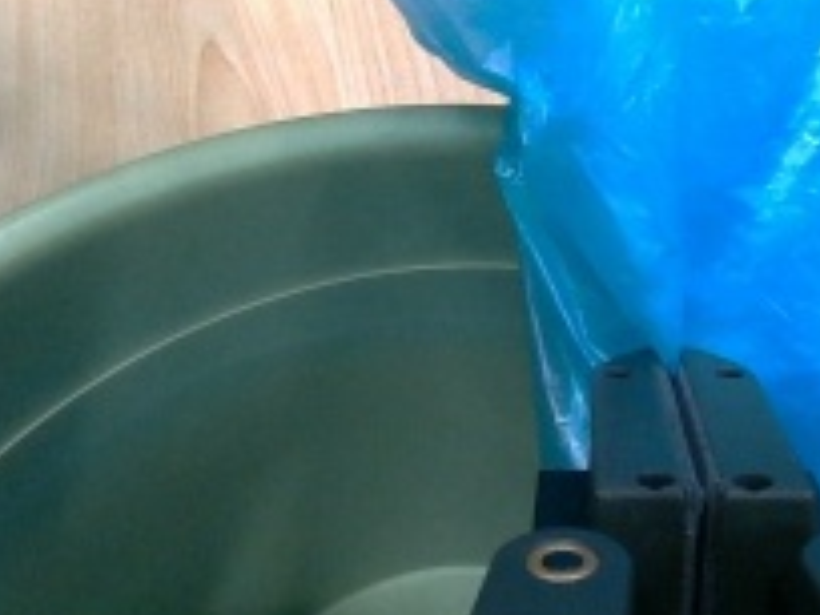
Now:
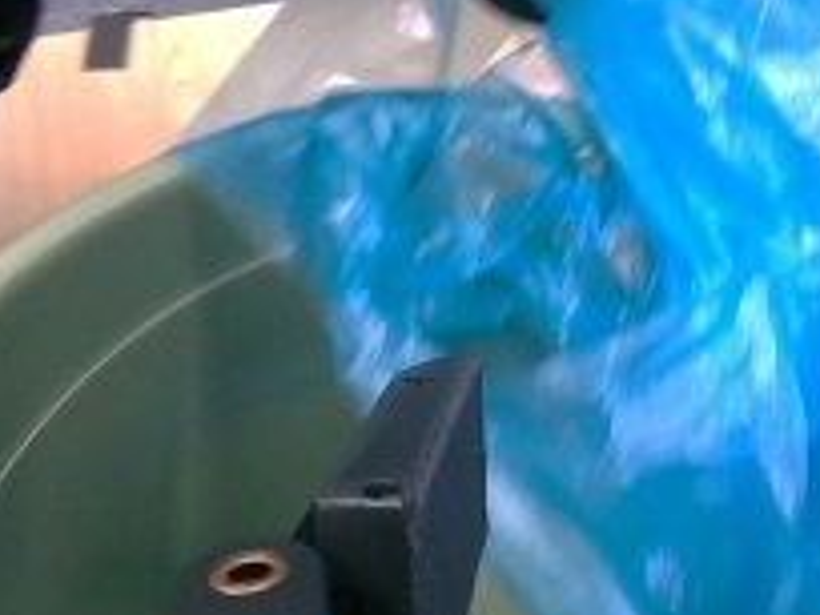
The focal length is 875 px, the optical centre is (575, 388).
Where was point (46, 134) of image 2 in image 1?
[33, 23]
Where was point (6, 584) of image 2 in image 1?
out of view
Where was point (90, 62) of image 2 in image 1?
out of view
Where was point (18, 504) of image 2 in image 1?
out of view
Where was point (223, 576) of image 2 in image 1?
on the gripper
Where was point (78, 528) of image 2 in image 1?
out of view
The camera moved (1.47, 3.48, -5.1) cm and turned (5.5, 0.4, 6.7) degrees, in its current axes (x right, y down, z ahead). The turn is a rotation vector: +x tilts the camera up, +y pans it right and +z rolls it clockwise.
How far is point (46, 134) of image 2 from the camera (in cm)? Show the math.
In image 1: (33, 23)
Lens distortion: small
Corrected for the turn = (33, 23) rotated by (-5.5, -0.4, -6.7) degrees = (8, 180)
Disparity in y = 180 - 134 = 46 px
Pixels from centre = 180 - 388 = -208 px
Depth = (focal length * move down - pixels from centre * move ahead) / disparity = (875 * 3.48 - (-208) * (-5.1)) / 46 = (3045 - 1060.8) / 46 = 1984.2 / 46 = 43.1 cm
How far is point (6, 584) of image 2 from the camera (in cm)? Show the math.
In image 1: out of view, so can't triangulate
Depth by eye ~ 17.2 cm
